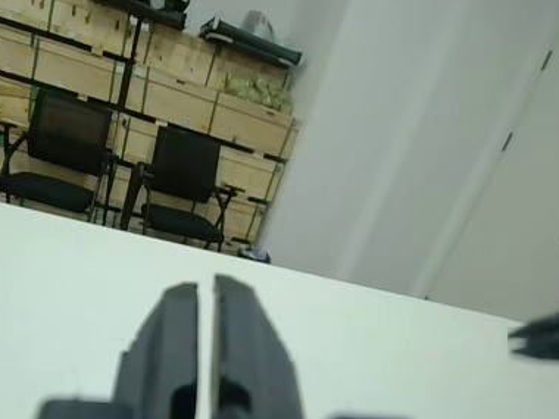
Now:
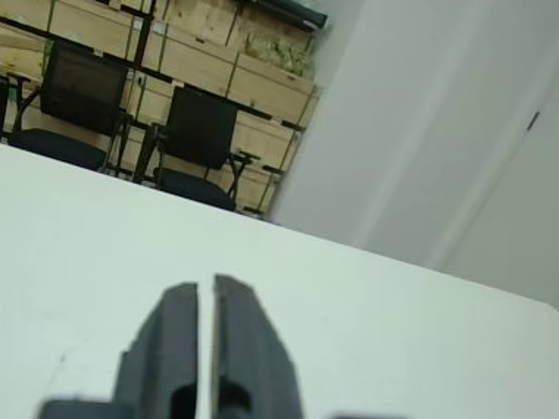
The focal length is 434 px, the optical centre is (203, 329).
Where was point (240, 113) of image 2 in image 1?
[223, 149]
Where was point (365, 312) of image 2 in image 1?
[355, 350]
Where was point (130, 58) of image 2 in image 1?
[113, 100]
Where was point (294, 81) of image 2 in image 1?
[274, 116]
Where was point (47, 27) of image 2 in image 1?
[32, 74]
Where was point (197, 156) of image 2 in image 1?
[184, 191]
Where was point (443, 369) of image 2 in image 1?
[438, 408]
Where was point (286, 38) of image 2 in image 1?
[263, 76]
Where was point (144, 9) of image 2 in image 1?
[126, 54]
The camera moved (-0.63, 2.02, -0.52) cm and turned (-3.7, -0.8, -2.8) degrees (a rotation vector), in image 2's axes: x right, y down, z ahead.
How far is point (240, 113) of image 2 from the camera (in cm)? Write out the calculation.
Same point in image 1: (223, 149)
Lens distortion: small
With the camera's turn undone = (223, 149) rotated by (3.7, 0.8, 2.8) degrees = (239, 116)
Disparity in y = 116 − 113 = 3 px, too small to triangulate
Depth by eye ≈ 317.8 cm
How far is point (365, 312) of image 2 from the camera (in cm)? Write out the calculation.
Same point in image 1: (355, 350)
Lens distortion: small
With the camera's turn undone = (355, 350) rotated by (3.7, 0.8, 2.8) degrees = (361, 330)
Disparity in y = 330 − 312 = 18 px
Pixels from centre = 330 − 329 = 1 px
Depth = (focal length × move down − pixels from centre × move ahead) / disparity = (434 × 2.02 − 1 × (-0.52)) / 18 = (876.68 − (-0.52)) / 18 = 877.2 / 18 = 48.7 cm
